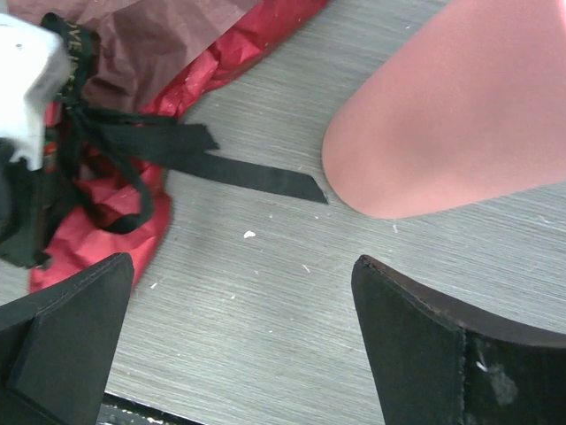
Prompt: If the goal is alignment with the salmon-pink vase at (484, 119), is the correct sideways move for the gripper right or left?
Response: Right

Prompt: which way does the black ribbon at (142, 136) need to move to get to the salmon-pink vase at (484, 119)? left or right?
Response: Right

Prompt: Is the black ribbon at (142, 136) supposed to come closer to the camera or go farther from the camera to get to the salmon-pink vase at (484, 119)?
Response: Closer

